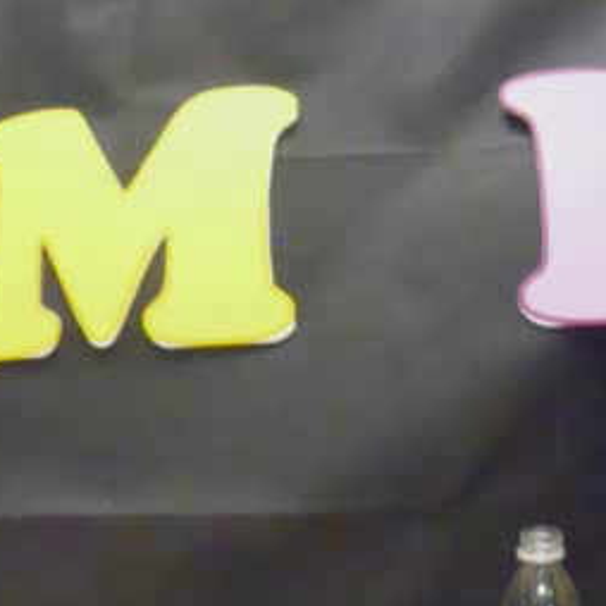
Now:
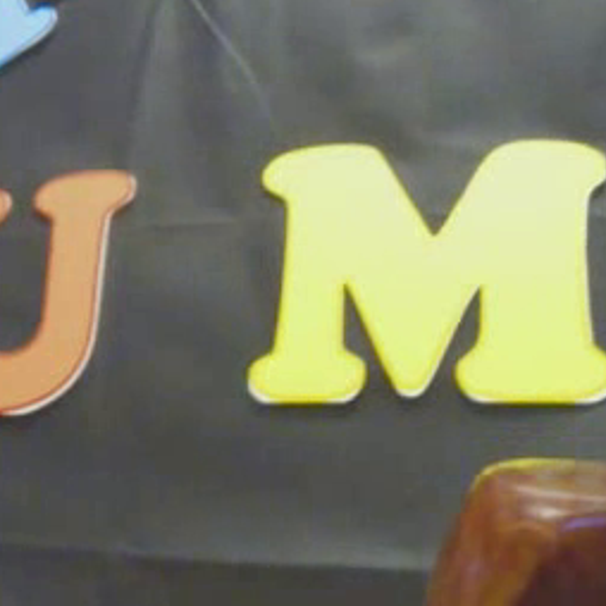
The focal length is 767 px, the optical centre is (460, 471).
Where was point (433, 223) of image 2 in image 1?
[124, 177]
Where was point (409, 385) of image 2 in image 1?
[100, 336]
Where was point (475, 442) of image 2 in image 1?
[167, 388]
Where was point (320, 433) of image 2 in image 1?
[29, 388]
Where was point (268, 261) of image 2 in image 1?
out of view
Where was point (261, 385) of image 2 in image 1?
out of view
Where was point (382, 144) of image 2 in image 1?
[85, 105]
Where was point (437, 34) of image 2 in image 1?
out of view
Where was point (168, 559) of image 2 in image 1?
out of view
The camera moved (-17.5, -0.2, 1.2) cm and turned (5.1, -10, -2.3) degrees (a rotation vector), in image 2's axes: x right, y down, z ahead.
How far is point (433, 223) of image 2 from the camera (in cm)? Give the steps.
Match in image 1: (124, 177)
Lens distortion: too large to triangulate
Estimated depth ≈ 71.9 cm
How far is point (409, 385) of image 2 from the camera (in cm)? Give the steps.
Match in image 1: (100, 336)
Lens distortion: too large to triangulate
Estimated depth ≈ 72.3 cm
